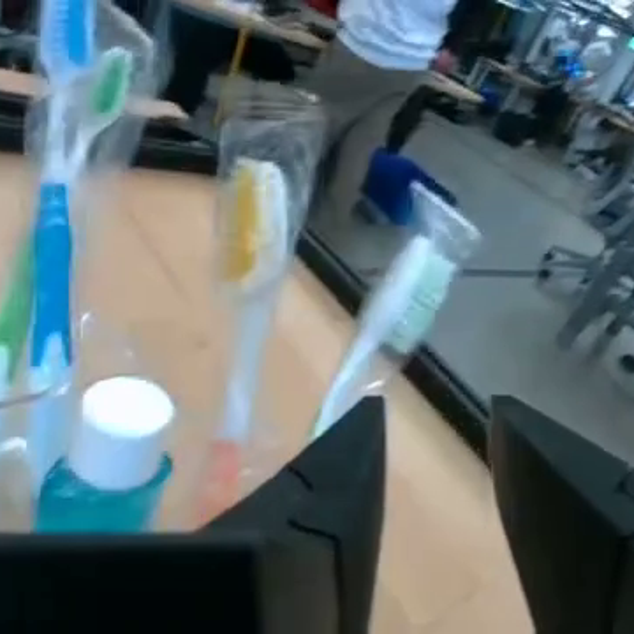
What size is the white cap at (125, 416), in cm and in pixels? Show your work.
Actual size ≈ 2.9 cm
Edge pixels: (107, 488), (135, 377)
Apparent size = √((135 - 107)² + (488 - 377)²) = 114 px
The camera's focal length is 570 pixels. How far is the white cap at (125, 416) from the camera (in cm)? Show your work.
Depth = focal length × actual size / apparent size = 570 × 2.9 / 114 = 14.5 cm
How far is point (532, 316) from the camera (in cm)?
284.9
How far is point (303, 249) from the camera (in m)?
0.47
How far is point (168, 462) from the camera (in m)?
0.15
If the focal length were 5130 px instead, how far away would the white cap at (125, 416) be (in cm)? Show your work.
Depth = focal length × actual size / apparent size = 5130 × 2.9 / 114 = 130.5 cm
